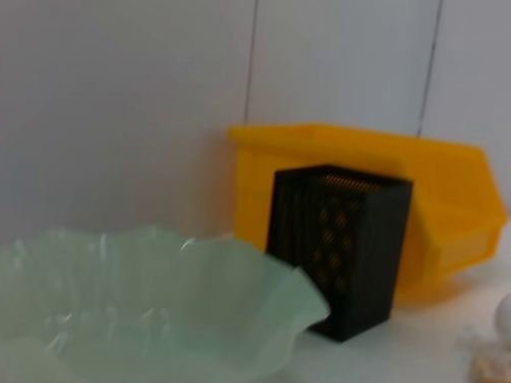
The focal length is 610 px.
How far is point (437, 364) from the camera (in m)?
0.410
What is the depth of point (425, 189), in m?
0.593
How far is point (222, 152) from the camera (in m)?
0.641
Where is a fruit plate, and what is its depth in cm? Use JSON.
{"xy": [128, 319], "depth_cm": 43.2}
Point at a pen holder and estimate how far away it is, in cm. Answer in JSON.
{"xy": [339, 248], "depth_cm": 41.2}
